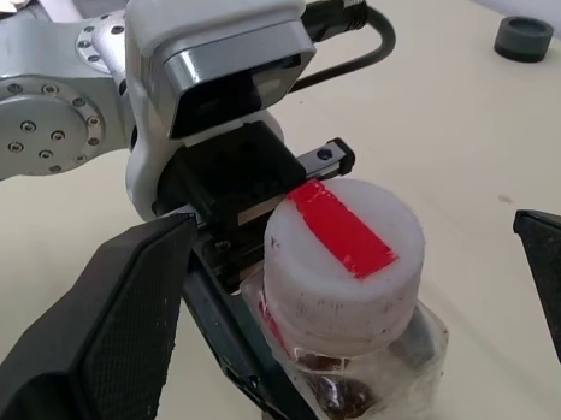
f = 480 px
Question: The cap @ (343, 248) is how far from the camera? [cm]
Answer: 11.2 cm.

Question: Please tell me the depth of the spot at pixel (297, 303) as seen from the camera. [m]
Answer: 0.112 m.

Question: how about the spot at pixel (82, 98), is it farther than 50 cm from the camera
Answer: No.

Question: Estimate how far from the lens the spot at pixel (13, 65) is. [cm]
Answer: 19.4 cm.

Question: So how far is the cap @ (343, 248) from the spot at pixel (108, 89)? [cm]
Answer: 14.3 cm.

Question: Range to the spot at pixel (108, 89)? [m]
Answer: 0.206 m.

